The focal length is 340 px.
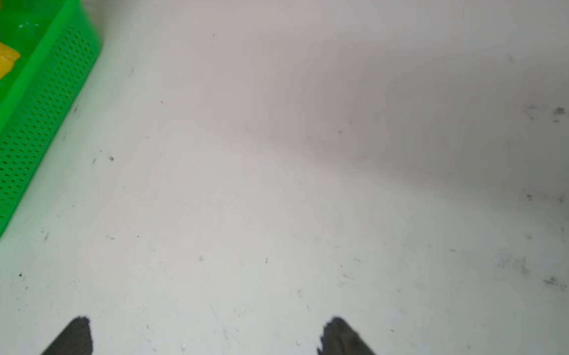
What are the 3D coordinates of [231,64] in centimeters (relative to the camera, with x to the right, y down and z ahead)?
(-6.2, -12.2, 37.4)

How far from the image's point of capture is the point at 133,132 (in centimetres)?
36.4

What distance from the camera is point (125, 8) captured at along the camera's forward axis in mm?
427

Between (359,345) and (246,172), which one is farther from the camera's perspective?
(246,172)

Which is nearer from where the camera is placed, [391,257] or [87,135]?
[391,257]

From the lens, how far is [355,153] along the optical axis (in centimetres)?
32.7

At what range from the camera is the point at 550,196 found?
30.1 cm

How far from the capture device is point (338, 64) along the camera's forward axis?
1.167 feet

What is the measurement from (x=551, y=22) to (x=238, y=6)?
0.972ft

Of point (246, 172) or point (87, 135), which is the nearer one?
point (246, 172)

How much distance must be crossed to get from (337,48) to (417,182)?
14.8cm

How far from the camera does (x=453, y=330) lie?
282 millimetres

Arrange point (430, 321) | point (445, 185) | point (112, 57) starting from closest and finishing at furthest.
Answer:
point (430, 321) → point (445, 185) → point (112, 57)

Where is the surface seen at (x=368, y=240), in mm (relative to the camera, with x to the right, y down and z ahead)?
(64, 46, 304)

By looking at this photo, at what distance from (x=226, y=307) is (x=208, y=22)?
12.10 inches

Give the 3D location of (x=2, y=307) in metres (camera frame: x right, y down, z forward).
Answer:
(-0.305, 0.135, 0.321)

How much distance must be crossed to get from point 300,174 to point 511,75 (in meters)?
0.193

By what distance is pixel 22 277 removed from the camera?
32.7cm

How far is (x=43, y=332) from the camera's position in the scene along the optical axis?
308mm

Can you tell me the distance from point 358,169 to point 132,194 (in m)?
0.228

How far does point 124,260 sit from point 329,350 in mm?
278

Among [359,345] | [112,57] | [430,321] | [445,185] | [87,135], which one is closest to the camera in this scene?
[359,345]

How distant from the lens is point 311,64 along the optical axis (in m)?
0.360
